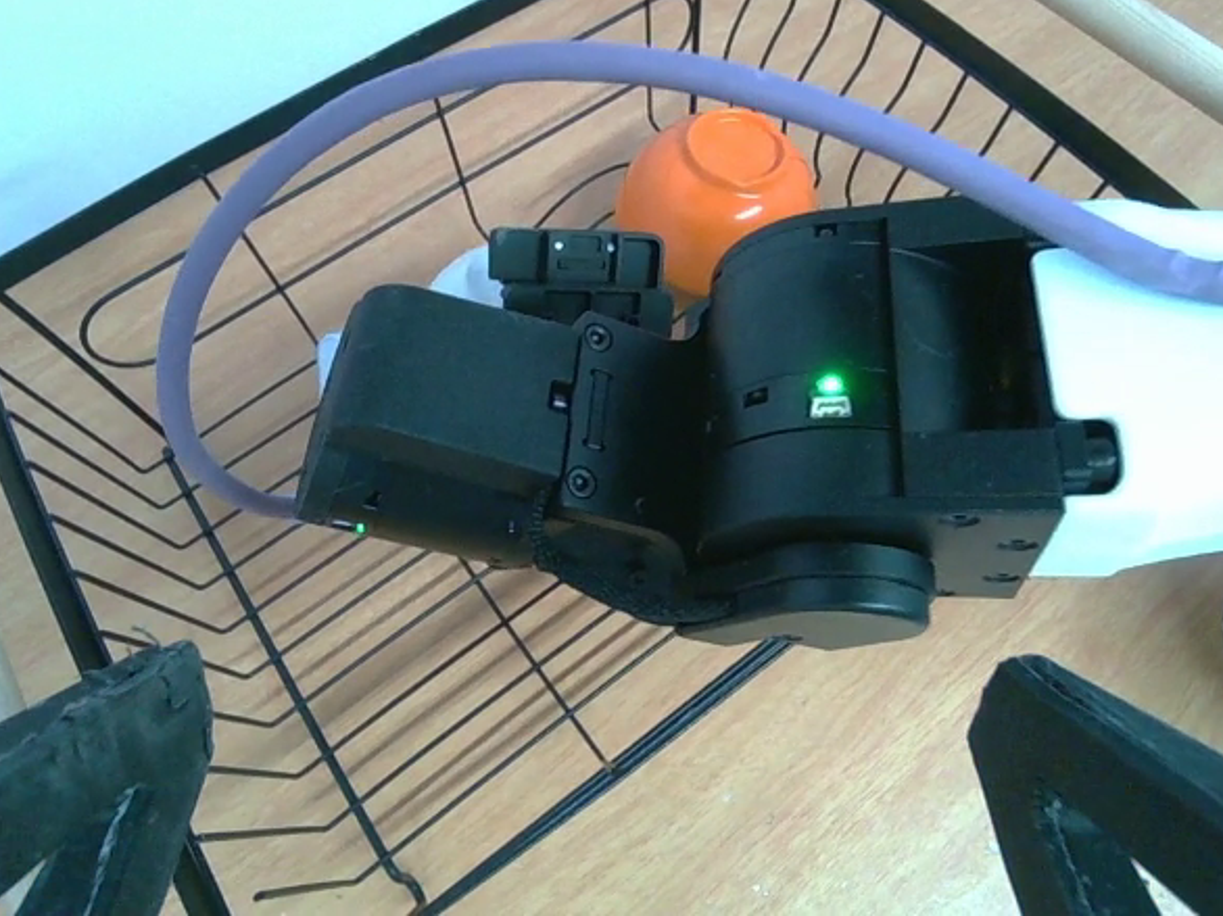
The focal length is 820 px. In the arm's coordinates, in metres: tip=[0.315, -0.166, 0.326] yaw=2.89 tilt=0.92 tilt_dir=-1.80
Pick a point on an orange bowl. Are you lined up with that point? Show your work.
Orange bowl: at (718, 176)
Going straight down, the gripper lands at: (610, 782)
Gap right in the image: about 0.055 m
Gap up in the image: about 0.288 m
Image right, in the arm's axes = (cos(yaw), sin(yaw)) = (cos(2.89), sin(2.89)) = (-0.969, 0.249)
Image up, in the arm's axes = (-sin(yaw), cos(yaw)) = (-0.249, -0.969)
Move = gap right * image right + gap up * image up = 0.055 * (-0.969, 0.249) + 0.288 * (-0.249, -0.969) = (-0.125, -0.265) m
Target = tip + move = (0.315, -0.166) + (-0.125, -0.265) = (0.190, -0.431) m
Distance to move = sqrt((-0.125)^2 + (-0.265)^2) = 0.293 m
Lined up (within 0.02 m)? 0.293 >= 0.02, so no
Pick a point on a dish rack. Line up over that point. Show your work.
Dish rack: at (426, 708)
Going straight down, the gripper lands at: (610, 782)
Gap right in the image: about -0.091 m
Gap up in the image: about 0.037 m
Image right, in the arm's axes = (cos(yaw), sin(yaw)) = (cos(2.89), sin(2.89)) = (-0.969, 0.249)
Image up, in the arm's axes = (-sin(yaw), cos(yaw)) = (-0.249, -0.969)
Move = gap right * image right + gap up * image up = -0.091 * (-0.969, 0.249) + 0.037 * (-0.249, -0.969) = (0.079, -0.059) m
Target = tip + move = (0.315, -0.166) + (0.079, -0.059) = (0.394, -0.225) m
Distance to move = sqrt(0.079^2 + (-0.059)^2) = 0.099 m
Lined up before moving (within 0.02 m)? 0.099 >= 0.02, so no
